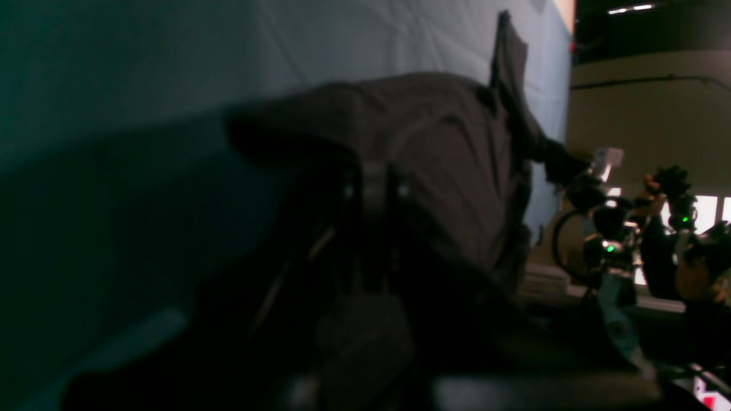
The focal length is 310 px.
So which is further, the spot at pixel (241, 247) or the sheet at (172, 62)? The spot at pixel (241, 247), I'd say.
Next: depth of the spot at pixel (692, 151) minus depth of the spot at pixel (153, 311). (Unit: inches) It's 74.7 in deeper.
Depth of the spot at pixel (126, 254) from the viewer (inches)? Around 5.2 in.
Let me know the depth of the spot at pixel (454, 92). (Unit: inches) It's roughly 14.3 in from the lens.
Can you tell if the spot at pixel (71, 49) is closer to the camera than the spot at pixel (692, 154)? Yes.
